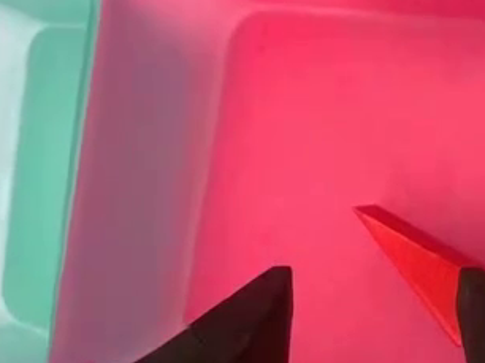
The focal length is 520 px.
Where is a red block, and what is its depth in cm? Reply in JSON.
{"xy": [412, 260], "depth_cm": 18.9}
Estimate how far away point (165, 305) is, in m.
0.240
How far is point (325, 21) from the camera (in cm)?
22.2
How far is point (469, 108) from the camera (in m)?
0.200
